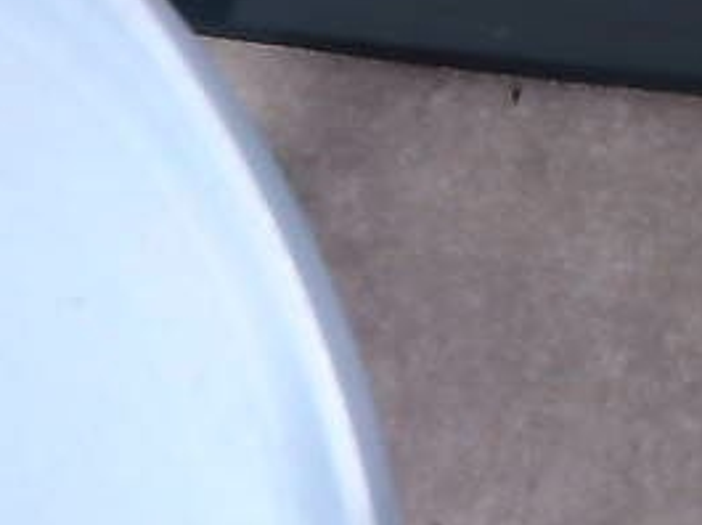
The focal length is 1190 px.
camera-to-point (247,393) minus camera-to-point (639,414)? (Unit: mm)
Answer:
Approximately -161 millimeters.
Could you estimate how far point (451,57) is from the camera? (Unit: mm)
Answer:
Approximately 345 millimeters.
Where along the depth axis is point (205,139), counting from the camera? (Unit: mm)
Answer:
Approximately 115 millimeters.
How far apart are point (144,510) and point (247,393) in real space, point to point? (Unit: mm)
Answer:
Approximately 28 millimeters.
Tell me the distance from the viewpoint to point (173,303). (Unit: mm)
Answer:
Approximately 148 millimeters.
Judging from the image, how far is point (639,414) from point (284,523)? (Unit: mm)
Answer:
Approximately 181 millimeters.
